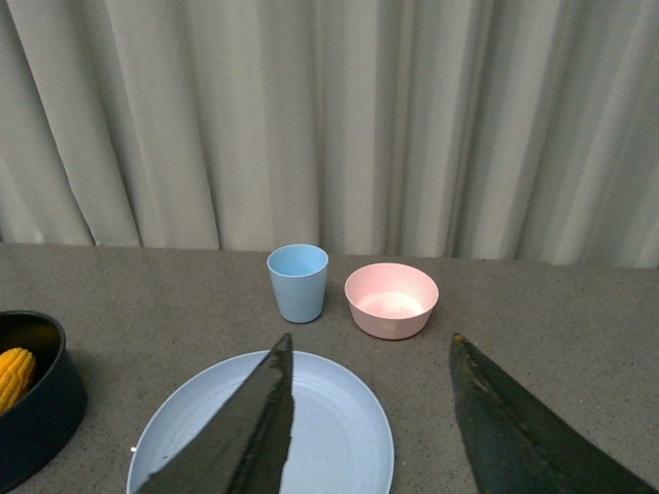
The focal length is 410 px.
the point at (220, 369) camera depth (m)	0.435
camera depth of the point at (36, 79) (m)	0.570
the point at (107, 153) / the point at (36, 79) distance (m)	0.128
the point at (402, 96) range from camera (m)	0.594
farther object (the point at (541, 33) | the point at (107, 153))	point at (107, 153)
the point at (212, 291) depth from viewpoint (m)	0.608
